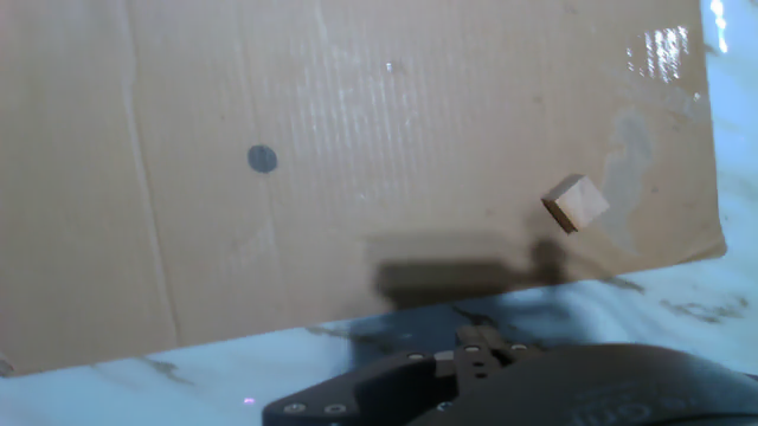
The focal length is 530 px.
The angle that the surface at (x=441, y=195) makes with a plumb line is 89 deg.
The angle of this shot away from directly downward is 6 deg.
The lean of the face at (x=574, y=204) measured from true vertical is 85 deg.
